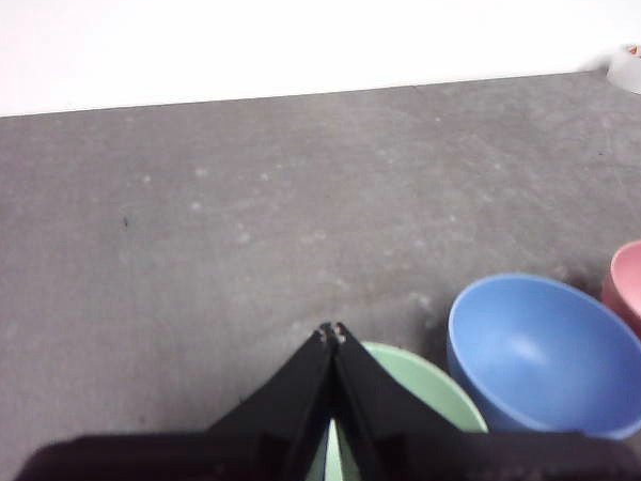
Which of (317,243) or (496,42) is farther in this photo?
(496,42)

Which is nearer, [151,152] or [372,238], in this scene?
[372,238]

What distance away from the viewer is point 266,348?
16.78 inches

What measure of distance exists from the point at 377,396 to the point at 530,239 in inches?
20.84

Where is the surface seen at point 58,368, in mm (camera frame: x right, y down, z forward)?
(-212, 104, 400)

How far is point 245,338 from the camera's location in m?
0.43

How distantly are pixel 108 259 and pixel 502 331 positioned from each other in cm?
38.6

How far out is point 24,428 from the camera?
361 millimetres

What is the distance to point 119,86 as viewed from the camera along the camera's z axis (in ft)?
2.34

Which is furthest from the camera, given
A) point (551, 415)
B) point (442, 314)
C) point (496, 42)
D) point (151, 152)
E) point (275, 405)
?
point (496, 42)

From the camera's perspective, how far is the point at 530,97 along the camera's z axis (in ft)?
2.81

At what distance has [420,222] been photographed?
57.3cm

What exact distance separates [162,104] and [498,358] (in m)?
0.60

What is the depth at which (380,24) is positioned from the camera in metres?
0.78

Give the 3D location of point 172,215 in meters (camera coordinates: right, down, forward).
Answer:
(-0.167, -0.028, 0.553)

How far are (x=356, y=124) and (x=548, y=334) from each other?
0.44 metres

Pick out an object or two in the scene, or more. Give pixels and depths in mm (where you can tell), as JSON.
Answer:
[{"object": "white tape roll", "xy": [637, 67], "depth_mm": 891}, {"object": "green bowl", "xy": [431, 396]}]

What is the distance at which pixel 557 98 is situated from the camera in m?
0.86
